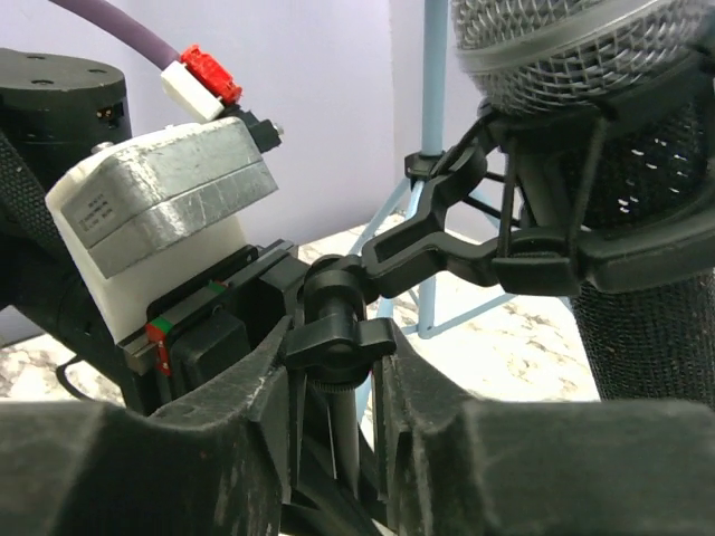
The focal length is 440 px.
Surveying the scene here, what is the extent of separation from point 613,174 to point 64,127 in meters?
0.173

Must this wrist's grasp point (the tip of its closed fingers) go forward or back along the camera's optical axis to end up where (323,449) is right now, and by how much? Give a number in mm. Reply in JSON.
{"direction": "forward", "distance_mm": 19}

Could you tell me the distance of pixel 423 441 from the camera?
1.74 inches

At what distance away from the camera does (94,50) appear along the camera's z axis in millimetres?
563

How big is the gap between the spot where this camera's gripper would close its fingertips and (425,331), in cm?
36.8

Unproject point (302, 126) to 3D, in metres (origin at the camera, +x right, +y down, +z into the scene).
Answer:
(-0.104, -0.257, 0.777)

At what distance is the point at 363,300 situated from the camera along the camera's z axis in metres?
0.121

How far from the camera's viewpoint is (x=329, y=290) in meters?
0.117

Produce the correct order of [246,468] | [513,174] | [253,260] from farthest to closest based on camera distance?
[253,260]
[513,174]
[246,468]

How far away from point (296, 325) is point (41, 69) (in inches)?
5.42

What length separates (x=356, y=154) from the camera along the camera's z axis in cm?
86.8

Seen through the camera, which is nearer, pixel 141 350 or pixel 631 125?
pixel 631 125

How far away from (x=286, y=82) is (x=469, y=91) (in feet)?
0.993

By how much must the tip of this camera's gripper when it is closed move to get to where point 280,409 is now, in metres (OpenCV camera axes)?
(-0.013, 0.012, -0.048)

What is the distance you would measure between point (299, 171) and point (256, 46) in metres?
0.218

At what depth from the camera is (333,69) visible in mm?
770

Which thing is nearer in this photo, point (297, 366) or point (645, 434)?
point (645, 434)

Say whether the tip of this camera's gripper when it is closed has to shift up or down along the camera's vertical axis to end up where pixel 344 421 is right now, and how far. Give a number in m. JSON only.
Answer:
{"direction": "down", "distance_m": 0.032}

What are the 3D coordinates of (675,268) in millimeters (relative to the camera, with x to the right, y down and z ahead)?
(74, -1, 101)

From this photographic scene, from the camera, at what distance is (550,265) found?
0.349 feet

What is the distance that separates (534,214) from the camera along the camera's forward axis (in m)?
0.125

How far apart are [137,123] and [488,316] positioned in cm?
56.8

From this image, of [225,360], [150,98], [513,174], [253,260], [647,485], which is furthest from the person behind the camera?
[150,98]

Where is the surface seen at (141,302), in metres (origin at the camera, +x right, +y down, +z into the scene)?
(-0.068, 0.010, 0.135)

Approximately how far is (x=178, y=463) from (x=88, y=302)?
153 mm

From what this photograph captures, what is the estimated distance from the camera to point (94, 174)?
0.322 ft

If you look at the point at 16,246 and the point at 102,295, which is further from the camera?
the point at 16,246
